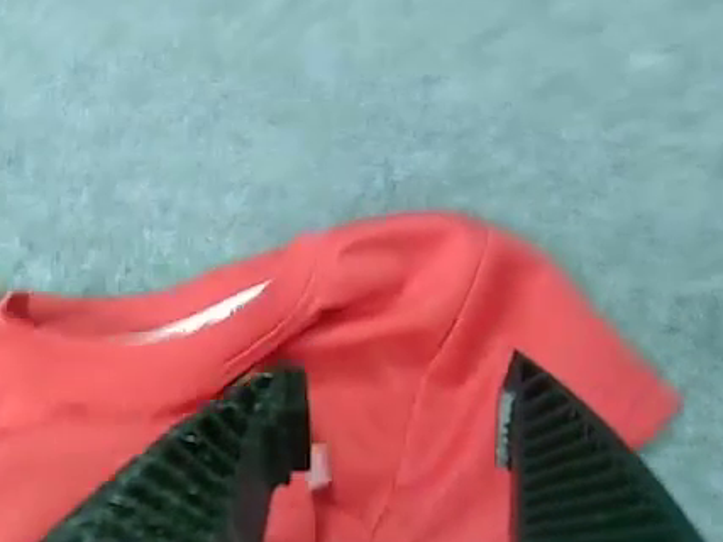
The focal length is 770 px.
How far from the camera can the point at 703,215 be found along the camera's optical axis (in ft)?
0.97

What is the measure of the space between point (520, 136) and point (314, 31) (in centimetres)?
10.0

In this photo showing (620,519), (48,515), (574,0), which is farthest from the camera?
(574,0)

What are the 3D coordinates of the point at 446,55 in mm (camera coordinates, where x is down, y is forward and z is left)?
(-90, 318, -35)

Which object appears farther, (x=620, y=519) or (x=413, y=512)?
(x=413, y=512)

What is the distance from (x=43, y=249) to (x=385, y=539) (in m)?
0.18

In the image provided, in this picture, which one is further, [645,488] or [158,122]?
[158,122]

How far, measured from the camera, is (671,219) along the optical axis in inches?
11.73

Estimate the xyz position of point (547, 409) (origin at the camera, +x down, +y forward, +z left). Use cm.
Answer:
(2.1, 12.0, -2.9)

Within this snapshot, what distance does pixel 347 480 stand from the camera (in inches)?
10.79

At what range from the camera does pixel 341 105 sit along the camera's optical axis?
324 millimetres

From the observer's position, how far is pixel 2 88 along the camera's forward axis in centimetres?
33.6

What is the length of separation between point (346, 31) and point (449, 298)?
0.13 m

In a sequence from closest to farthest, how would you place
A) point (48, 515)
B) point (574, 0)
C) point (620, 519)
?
point (620, 519) < point (48, 515) < point (574, 0)

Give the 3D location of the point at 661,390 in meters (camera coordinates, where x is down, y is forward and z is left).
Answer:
(0.044, 0.286, -0.110)

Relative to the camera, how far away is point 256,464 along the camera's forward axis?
0.11 metres

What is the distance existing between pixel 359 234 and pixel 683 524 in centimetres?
18.8

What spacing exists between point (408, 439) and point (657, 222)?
127mm

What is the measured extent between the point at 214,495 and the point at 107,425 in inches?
6.46

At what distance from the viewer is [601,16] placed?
313 millimetres

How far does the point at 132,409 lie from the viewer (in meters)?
0.25

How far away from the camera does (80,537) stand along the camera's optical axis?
8.6 cm

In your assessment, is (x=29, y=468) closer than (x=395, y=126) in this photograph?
Yes
